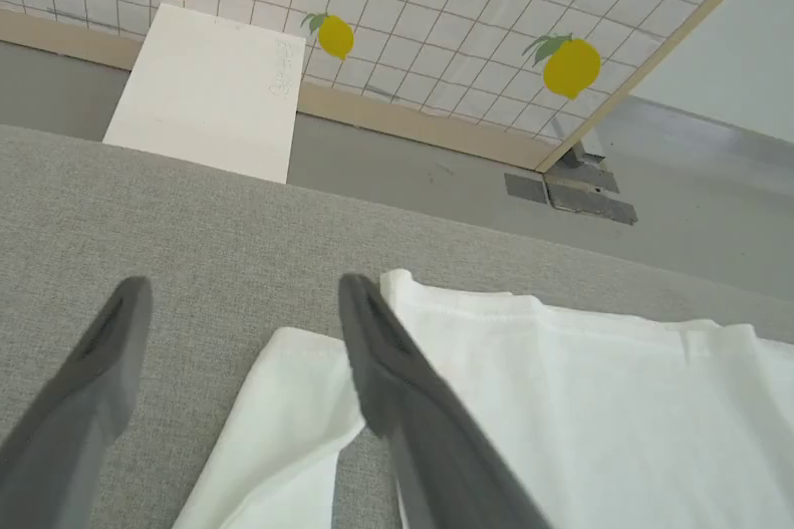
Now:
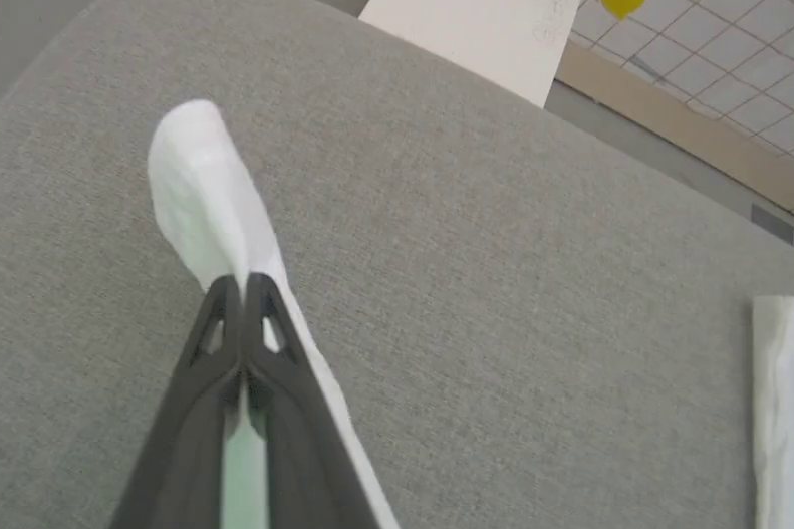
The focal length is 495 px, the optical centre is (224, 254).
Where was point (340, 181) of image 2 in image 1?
[15, 285]
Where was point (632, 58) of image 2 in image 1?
[366, 86]
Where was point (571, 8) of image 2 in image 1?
[298, 61]
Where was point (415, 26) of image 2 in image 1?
[167, 107]
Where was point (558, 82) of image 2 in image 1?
[321, 118]
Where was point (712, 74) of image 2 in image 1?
[428, 84]
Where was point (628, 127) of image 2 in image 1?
[388, 141]
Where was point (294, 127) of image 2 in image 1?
out of view
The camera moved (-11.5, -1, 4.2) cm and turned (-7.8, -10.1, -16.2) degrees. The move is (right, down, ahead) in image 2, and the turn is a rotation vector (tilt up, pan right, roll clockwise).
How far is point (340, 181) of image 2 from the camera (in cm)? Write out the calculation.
In image 1: (15, 285)
Lens distortion: small
Without the rotation = (15, 285) rotated by (7.8, 10.1, 16.2) degrees = (118, 173)
Shift in x = 118 − 340 = -222 px
Pixels from centre = 118 − 224 = -106 px
Depth = (focal length × move right − pixels from centre × move ahead) / shift = (495 × (-11.5) − (-106) × 4.2) / (-222) = (-5692.5 − (-445.2)) / (-222) = -5247.3 / (-222) = 23.6 cm
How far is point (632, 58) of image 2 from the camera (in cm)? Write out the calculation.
In image 1: (366, 86)
Lens distortion: too large to triangulate
Depth by eye ≈ 62.7 cm
